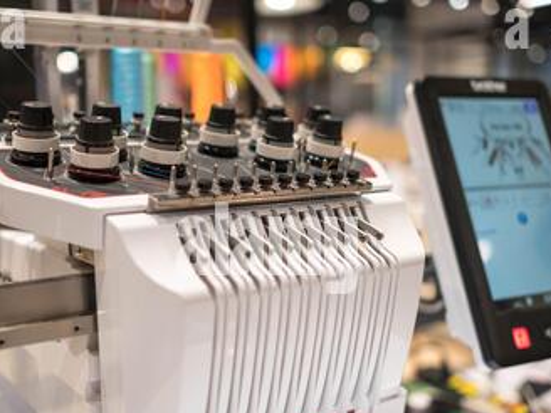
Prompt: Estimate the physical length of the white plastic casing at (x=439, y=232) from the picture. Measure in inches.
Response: approx. 10.5 in

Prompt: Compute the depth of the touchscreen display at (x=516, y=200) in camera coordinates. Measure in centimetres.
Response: approx. 105.0 cm

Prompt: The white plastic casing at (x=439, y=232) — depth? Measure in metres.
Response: approx. 1.009 m

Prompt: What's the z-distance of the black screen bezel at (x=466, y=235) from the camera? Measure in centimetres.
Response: approx. 99.7 cm

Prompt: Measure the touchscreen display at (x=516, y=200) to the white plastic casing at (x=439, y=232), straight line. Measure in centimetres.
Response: approx. 9.7 cm

